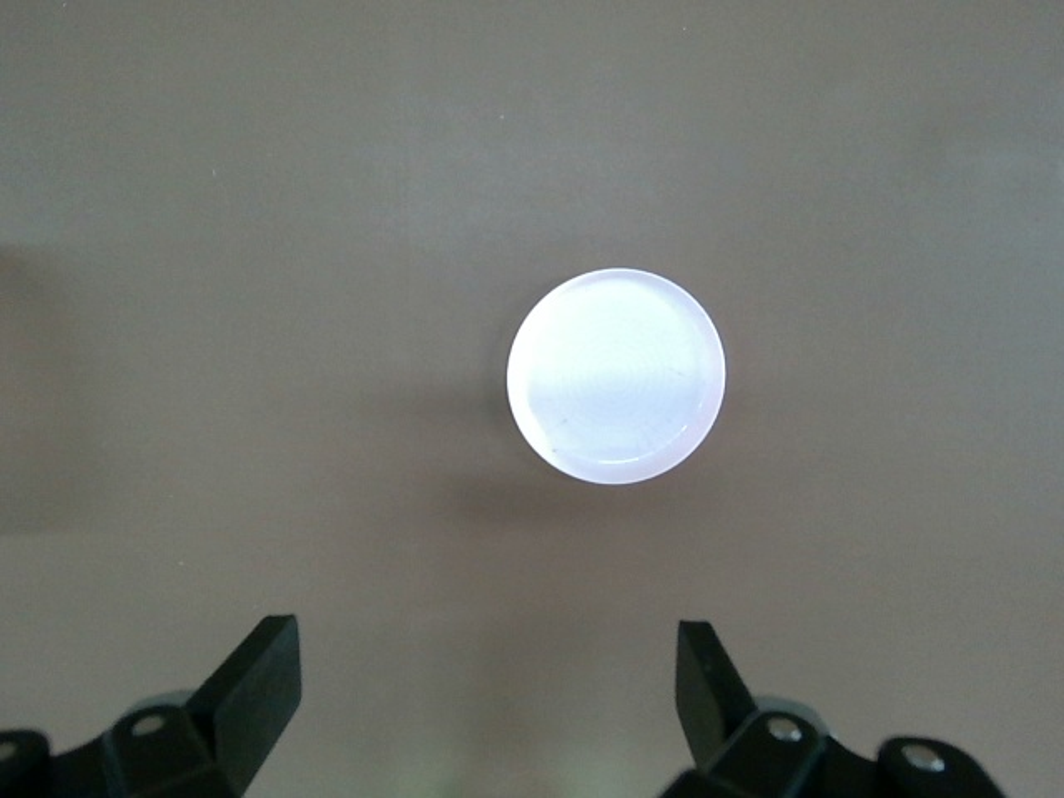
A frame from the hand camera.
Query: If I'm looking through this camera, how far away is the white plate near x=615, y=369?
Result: approximately 55.6 centimetres
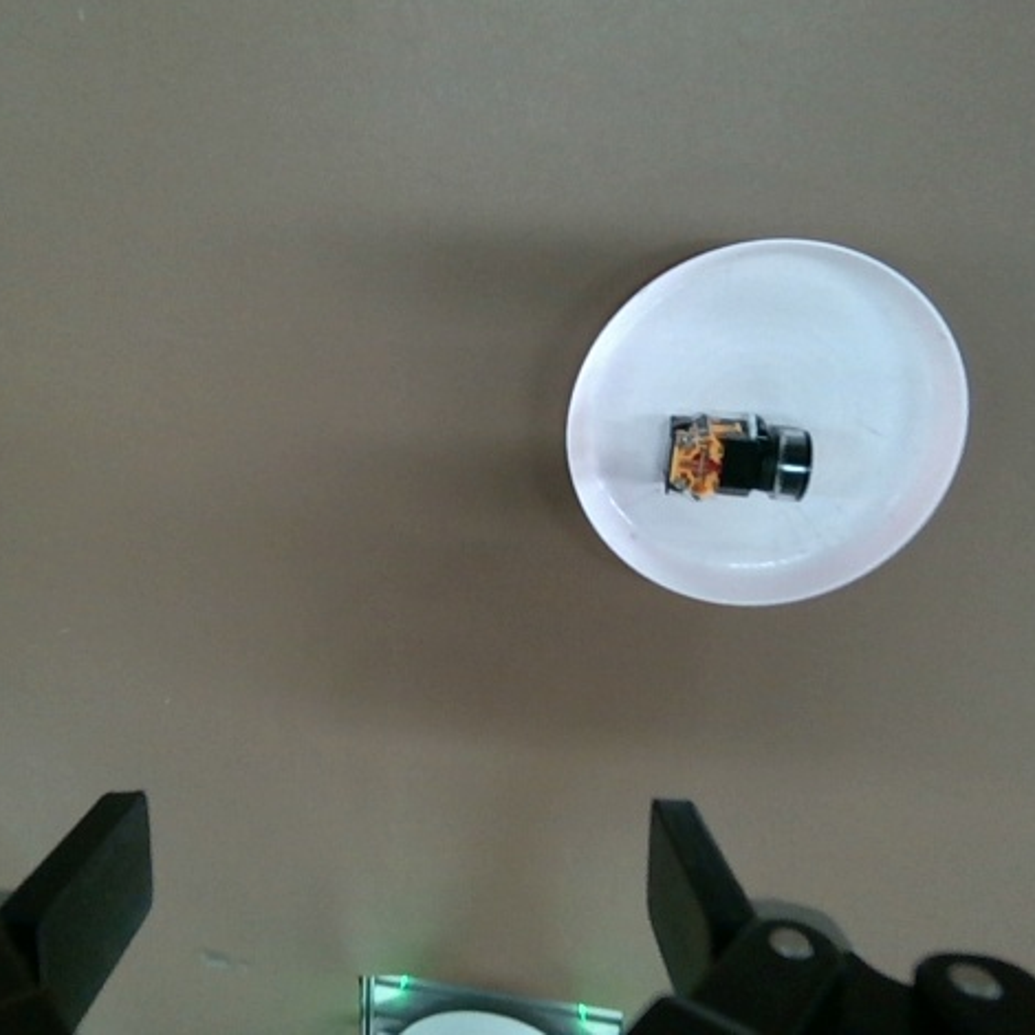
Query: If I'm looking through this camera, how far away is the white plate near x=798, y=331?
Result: approximately 39.8 centimetres
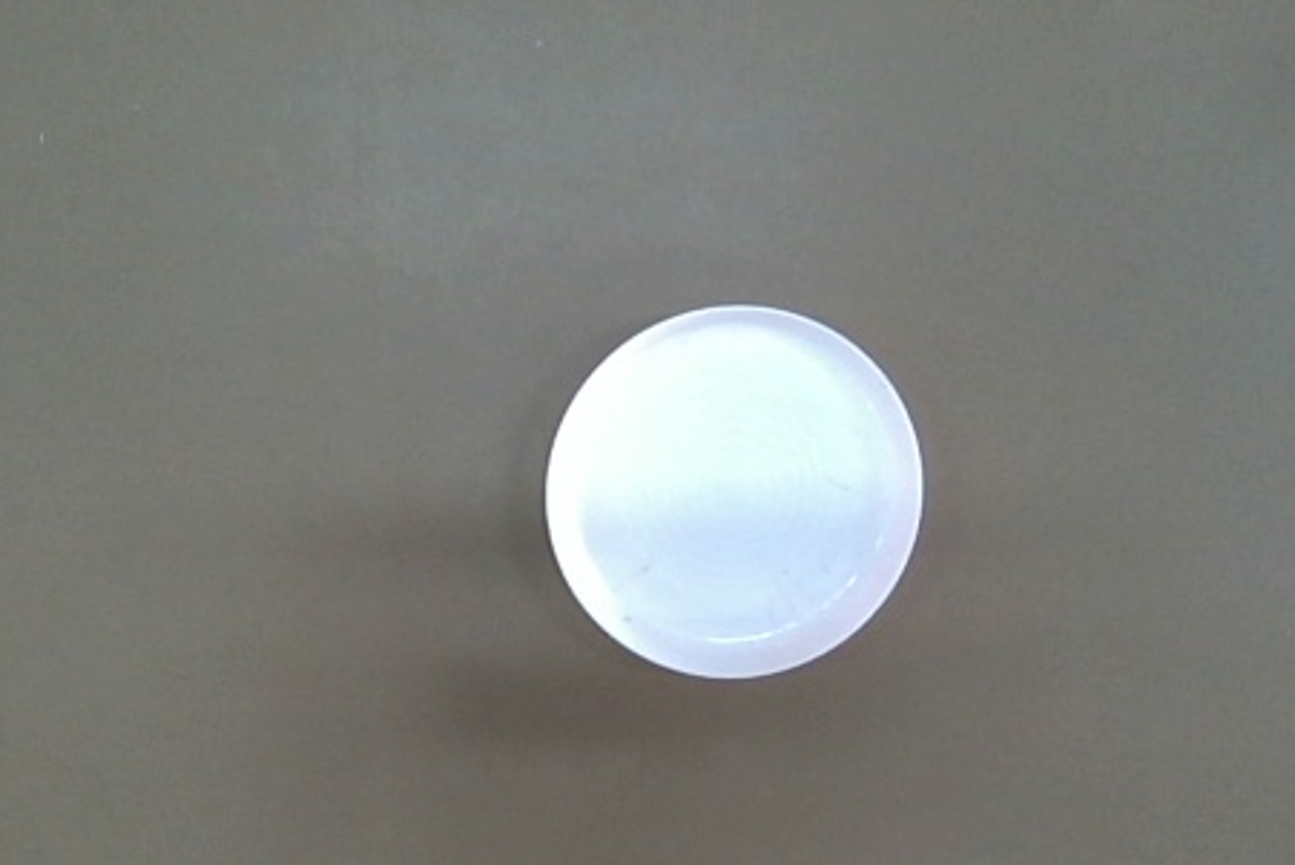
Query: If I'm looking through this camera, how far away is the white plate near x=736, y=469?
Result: approximately 55.5 centimetres
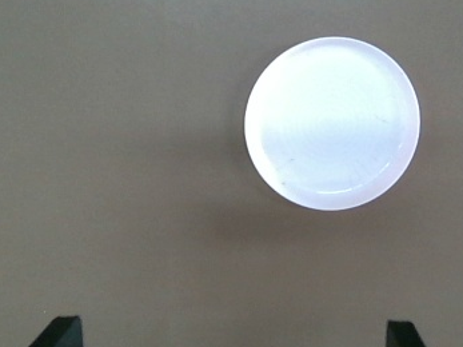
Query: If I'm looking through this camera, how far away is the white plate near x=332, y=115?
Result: approximately 55.4 centimetres
